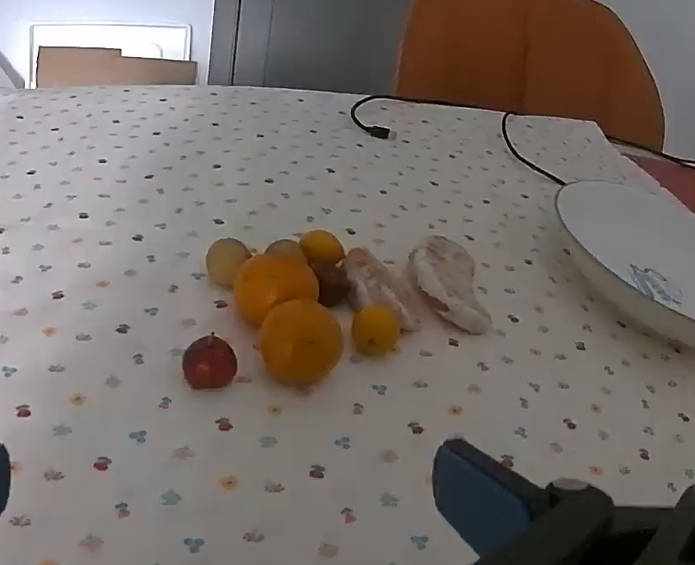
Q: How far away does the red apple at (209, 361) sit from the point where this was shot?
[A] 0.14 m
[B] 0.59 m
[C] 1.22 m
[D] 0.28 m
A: D
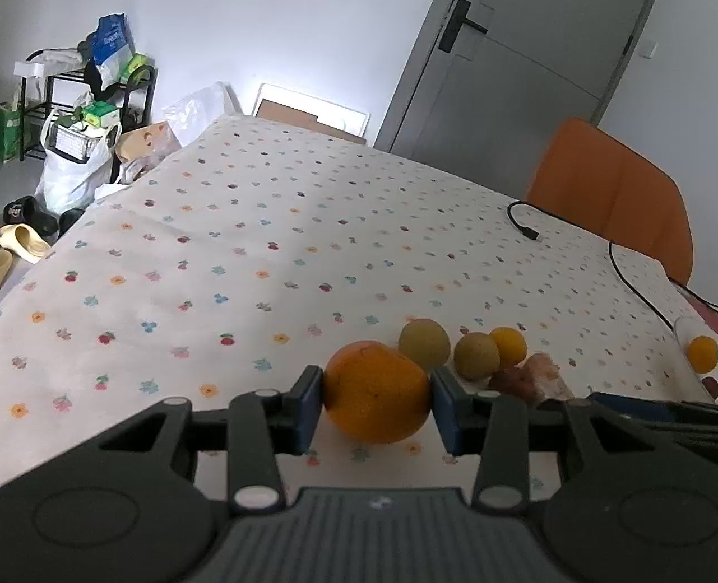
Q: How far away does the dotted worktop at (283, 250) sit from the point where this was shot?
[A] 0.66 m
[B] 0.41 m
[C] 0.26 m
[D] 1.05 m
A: C
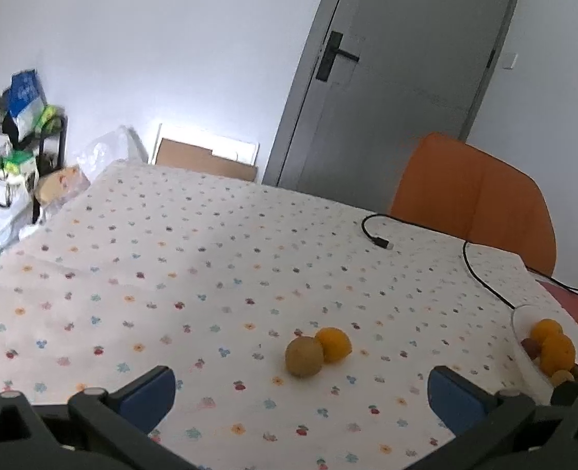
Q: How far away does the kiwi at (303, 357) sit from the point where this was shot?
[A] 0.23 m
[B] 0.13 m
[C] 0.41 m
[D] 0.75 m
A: A
